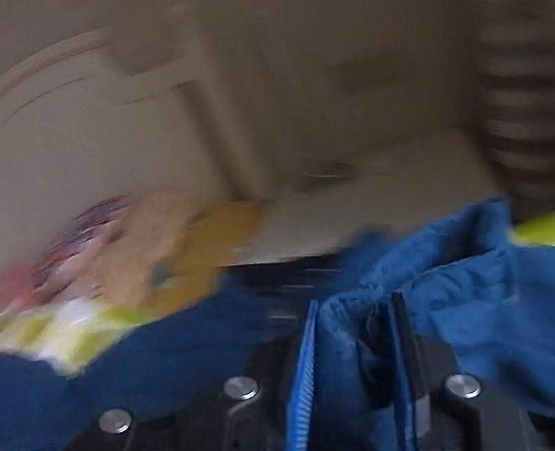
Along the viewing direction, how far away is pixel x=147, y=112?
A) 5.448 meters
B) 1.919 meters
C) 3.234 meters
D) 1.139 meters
D
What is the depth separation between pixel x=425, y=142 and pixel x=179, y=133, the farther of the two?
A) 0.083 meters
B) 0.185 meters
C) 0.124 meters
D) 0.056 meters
B
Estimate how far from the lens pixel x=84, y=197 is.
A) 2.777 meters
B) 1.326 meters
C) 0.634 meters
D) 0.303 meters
B
